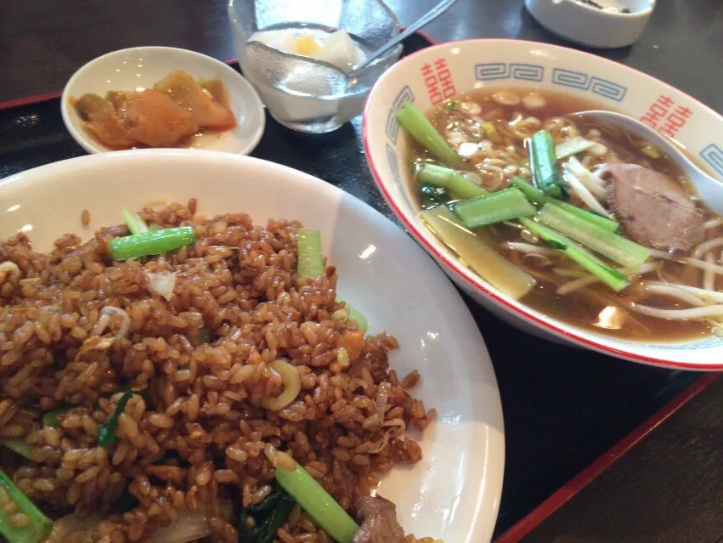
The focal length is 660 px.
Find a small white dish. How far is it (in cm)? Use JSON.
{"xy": [152, 72], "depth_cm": 36.7}
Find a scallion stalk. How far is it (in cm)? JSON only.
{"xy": [478, 253], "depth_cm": 26.3}
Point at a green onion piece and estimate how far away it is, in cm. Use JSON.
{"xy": [578, 255], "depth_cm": 26.6}
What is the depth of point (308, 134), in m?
0.354
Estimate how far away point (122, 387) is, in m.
0.219
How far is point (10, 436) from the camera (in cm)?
20.8
